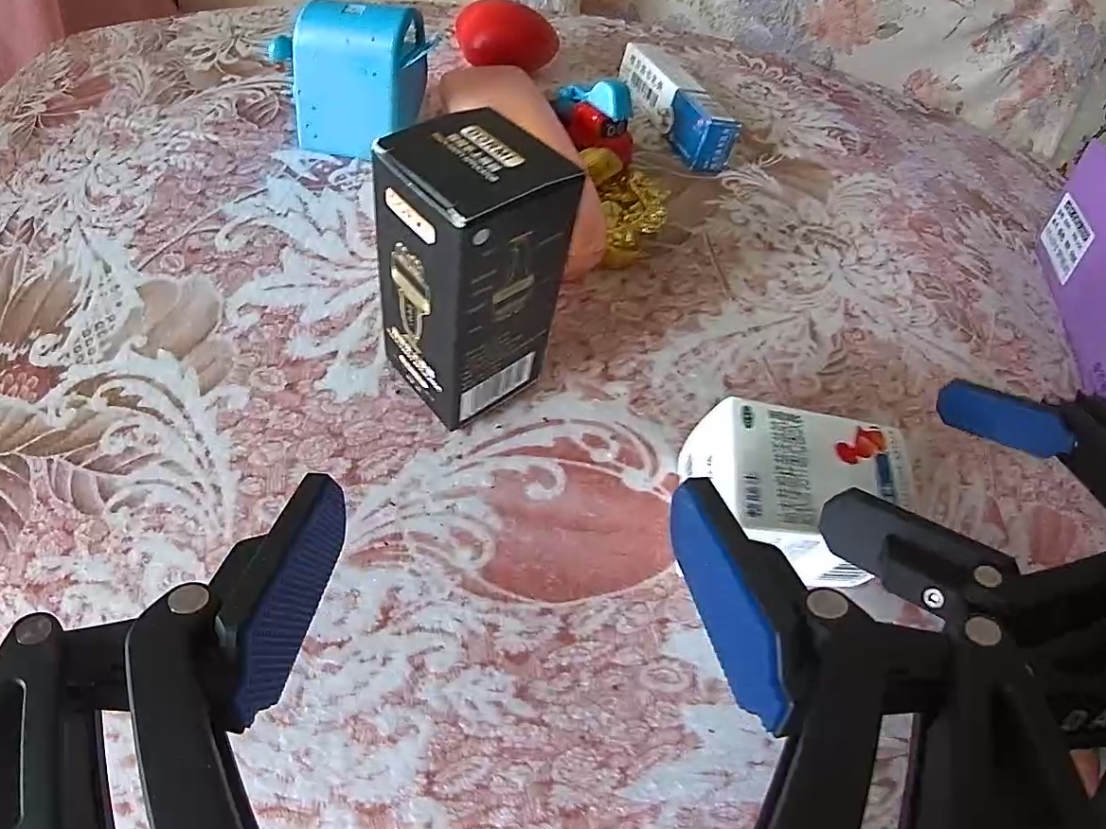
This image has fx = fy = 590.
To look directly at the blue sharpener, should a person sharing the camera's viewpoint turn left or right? Left.
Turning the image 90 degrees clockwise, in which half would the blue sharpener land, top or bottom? Top.
